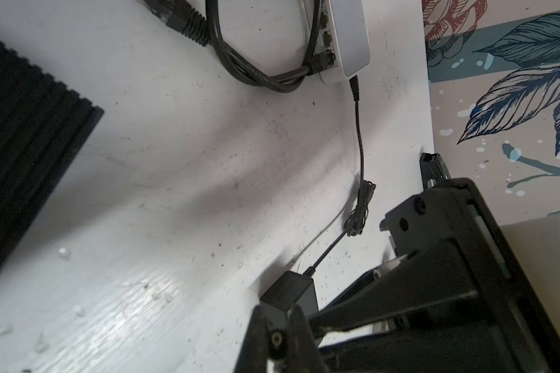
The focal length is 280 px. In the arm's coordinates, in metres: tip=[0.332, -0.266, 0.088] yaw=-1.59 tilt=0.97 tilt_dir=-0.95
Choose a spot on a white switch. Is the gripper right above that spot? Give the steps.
White switch: pixel (343, 6)
Going straight down, the gripper lands at: (161, 270)
Offset right in the picture ≈ 0.145 m
Offset up in the picture ≈ 0.180 m
Picture right, in the arm's axes = (cos(yaw), sin(yaw)) = (cos(-1.59), sin(-1.59)) = (-0.019, -1.000)
Picture up, in the arm's axes = (-sin(yaw), cos(yaw)) = (1.000, -0.019)
Move = offset right × picture right + offset up × picture up = 0.145 × (-0.019, -1.000) + 0.180 × (1.000, -0.019) = (0.177, -0.148) m
Target = tip + move = (0.332, -0.266) + (0.177, -0.148) = (0.509, -0.414) m
Distance to move = √(0.177² + (-0.148)²) = 0.231 m
Lined up (within 0.02 m)? 0.231 ≥ 0.02, so no
